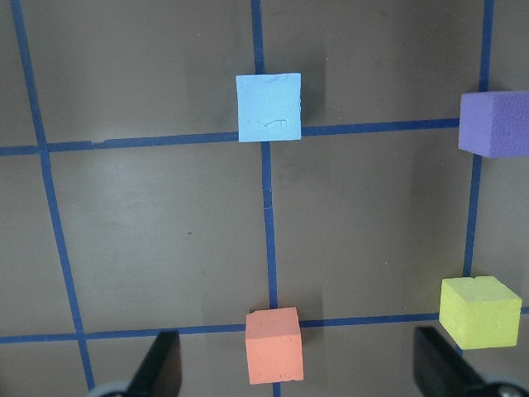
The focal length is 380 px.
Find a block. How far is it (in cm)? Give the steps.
Position in the image: (274, 355)
Edge pixels: (247, 348), (301, 343)
Size in pixels = sqrt((301 - 247)^2 + (348 - 343)^2) = 54 px
Actual size ≈ 6.0 cm
Depth = focal length * actual size / size in pixels = 380 * 6.0 / 54 = 42.2 cm
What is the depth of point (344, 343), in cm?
48.9
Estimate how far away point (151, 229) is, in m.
0.448
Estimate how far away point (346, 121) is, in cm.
41.8
